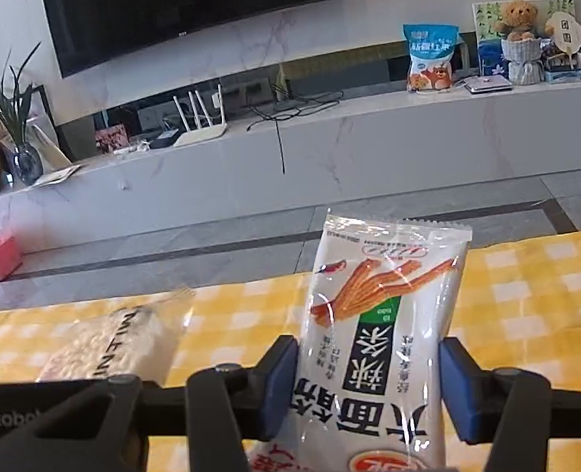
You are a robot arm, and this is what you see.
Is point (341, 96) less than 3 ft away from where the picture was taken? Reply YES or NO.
NO
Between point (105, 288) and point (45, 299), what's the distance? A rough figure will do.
1 ft
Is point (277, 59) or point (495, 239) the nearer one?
point (495, 239)
